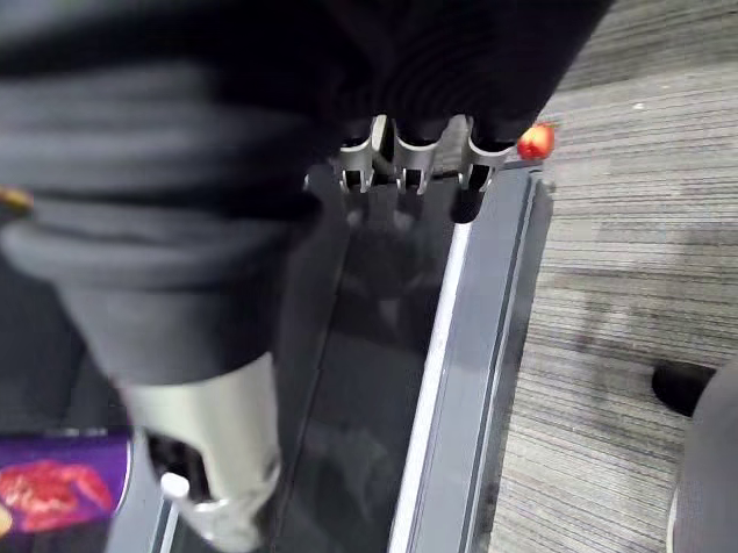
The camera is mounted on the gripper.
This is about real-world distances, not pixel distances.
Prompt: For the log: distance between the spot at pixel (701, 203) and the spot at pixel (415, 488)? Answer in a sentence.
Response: The segment joining the spot at pixel (701, 203) and the spot at pixel (415, 488) has a length of 54.0 centimeters.

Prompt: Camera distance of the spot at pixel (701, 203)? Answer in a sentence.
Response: The camera sees the spot at pixel (701, 203) at a depth of 47.9 centimeters.

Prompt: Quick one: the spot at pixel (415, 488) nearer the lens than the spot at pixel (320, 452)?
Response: yes

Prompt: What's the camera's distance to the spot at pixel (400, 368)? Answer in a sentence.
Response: The depth at the spot at pixel (400, 368) is 52.6 centimeters.

